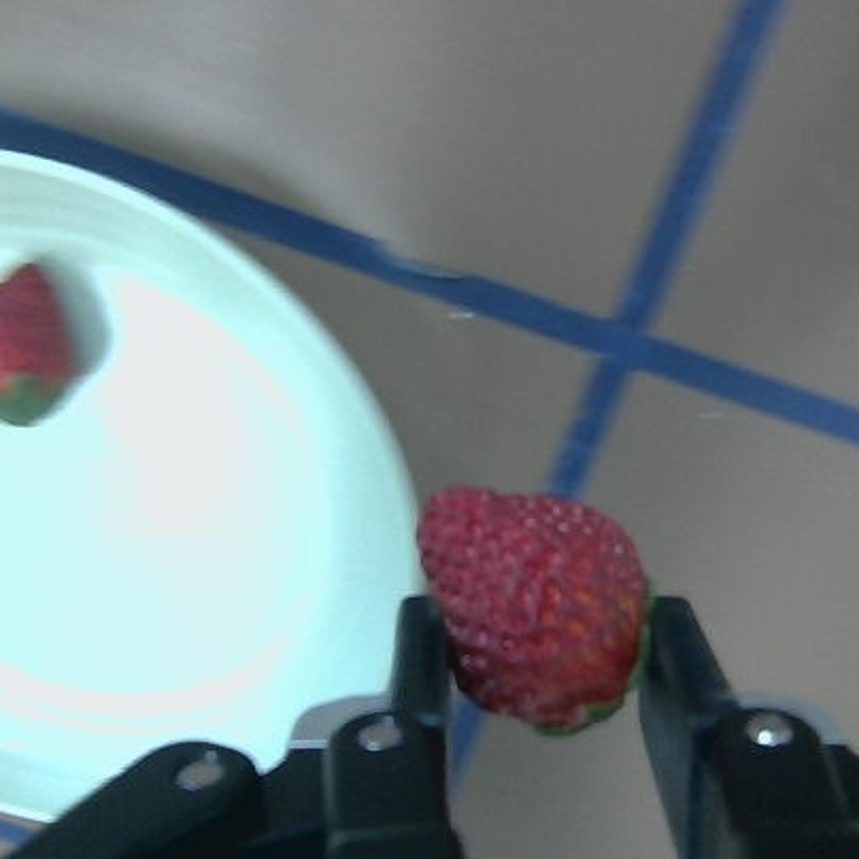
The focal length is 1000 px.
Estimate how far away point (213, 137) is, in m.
0.236
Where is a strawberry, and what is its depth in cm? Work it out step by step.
Position in the image: (536, 577)
Edges: (516, 716), (540, 496)
Span in the image = sqrt((540 - 516)^2 + (716 - 496)^2) = 221 px
Physical span: about 3.4 cm
Depth = focal length * physical span / span in the image = 1000 * 3.4 / 221 = 15.4 cm
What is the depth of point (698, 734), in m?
0.117
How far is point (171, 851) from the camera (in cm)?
9.5
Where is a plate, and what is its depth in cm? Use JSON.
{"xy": [173, 560], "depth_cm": 27.8}
